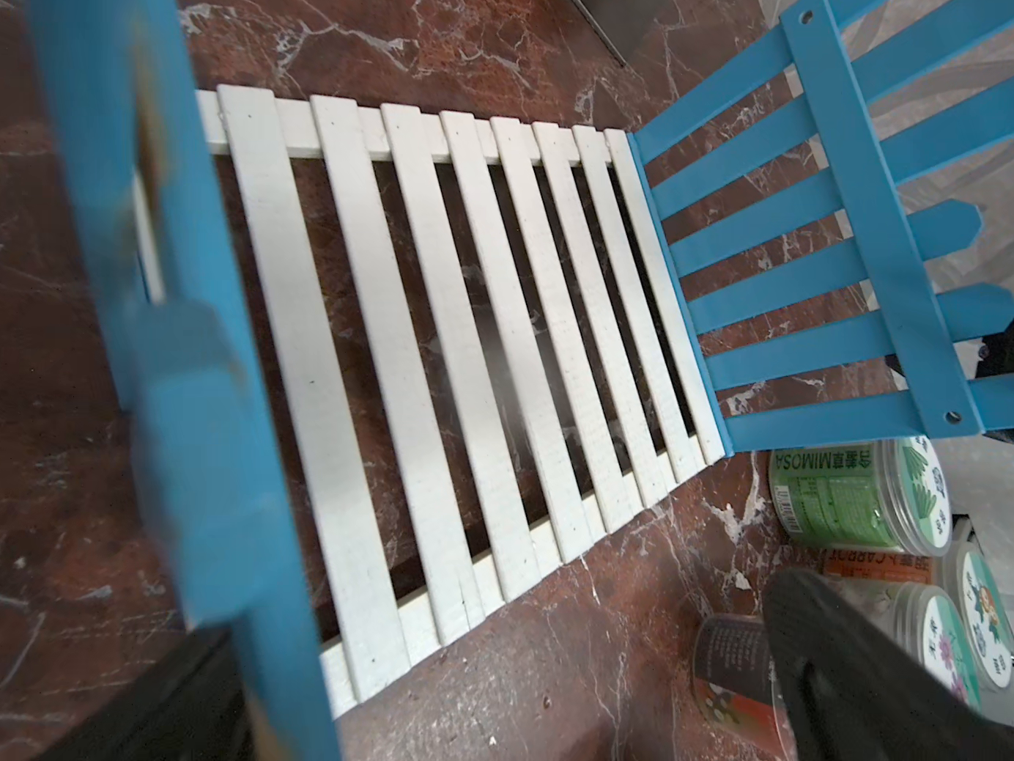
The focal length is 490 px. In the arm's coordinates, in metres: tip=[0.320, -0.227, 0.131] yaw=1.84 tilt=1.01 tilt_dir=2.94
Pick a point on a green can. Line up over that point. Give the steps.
Green can: at (859, 496)
Spot straight below the gripper: (359, 568)
Gap right in the image ~ 0.307 m
Gap up in the image ~ 0.029 m
Image right, in the arm's axes = (cos(yaw), sin(yaw)) = (cos(1.84), sin(1.84)) = (-0.266, 0.964)
Image up, in the arm's axes = (-sin(yaw), cos(yaw)) = (-0.964, -0.266)
Move = gap right * image right + gap up * image up = 0.307 * (-0.266, 0.964) + 0.029 * (-0.964, -0.266) = (-0.110, 0.288) m
Target = tip + move = (0.320, -0.227) + (-0.110, 0.288) = (0.210, 0.061) m
Length of the move = sqrt((-0.110)**2 + 0.288**2) = 0.308 m
Lined up before the move (within 0.02 m)? 0.308 >= 0.02, so no
